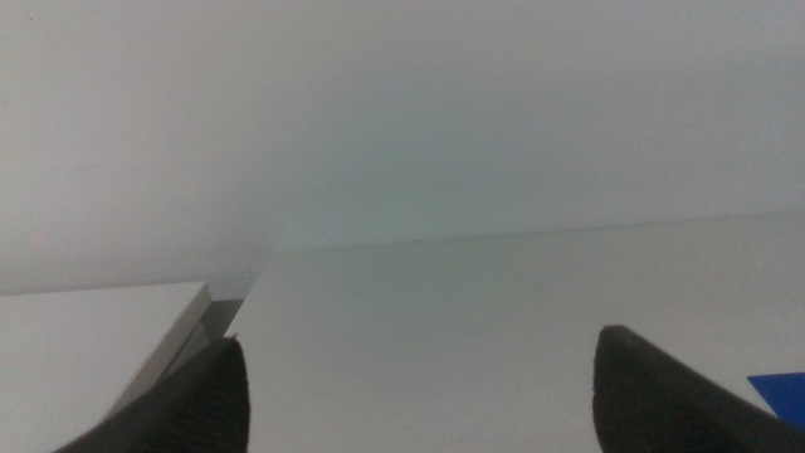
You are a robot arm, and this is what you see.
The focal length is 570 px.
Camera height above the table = 26.8 centimeters
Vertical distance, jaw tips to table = 19.7 centimeters
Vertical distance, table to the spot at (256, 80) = 20.2 centimeters
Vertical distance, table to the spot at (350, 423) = 0.0 centimeters
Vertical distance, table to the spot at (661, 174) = 5.6 centimeters
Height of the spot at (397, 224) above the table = 2.3 centimeters
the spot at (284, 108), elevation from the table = 17.0 centimeters
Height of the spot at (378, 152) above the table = 11.2 centimeters
